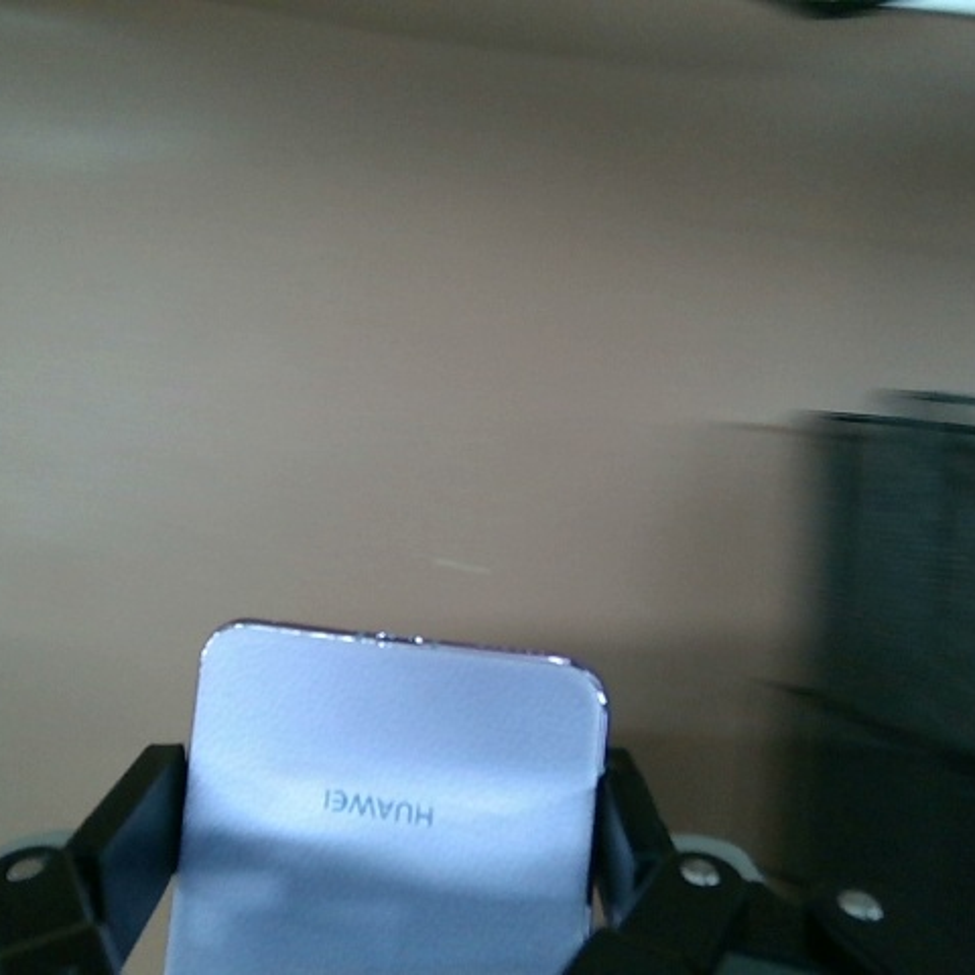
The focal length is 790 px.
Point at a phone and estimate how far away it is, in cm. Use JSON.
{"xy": [388, 811], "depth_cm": 14.6}
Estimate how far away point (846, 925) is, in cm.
9.7
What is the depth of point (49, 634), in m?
0.352
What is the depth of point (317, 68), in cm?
37.8
